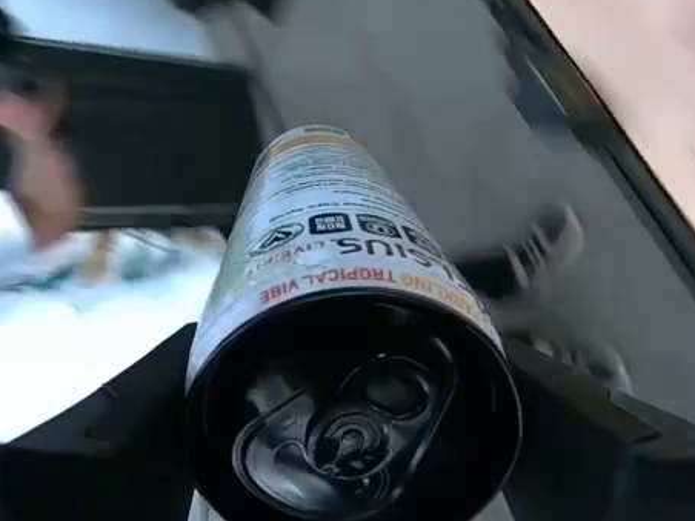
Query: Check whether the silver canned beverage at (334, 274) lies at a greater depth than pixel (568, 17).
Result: no
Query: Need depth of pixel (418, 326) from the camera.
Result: 7.7 centimeters
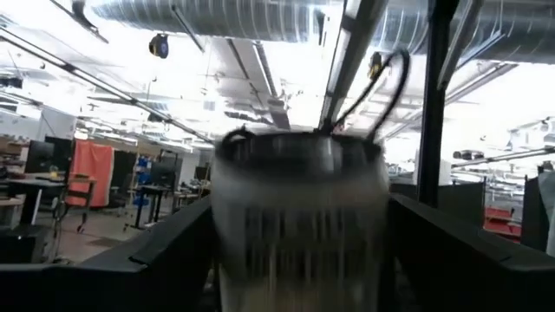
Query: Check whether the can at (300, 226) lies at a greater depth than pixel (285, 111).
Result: no
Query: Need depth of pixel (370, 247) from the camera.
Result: 8.3 centimeters
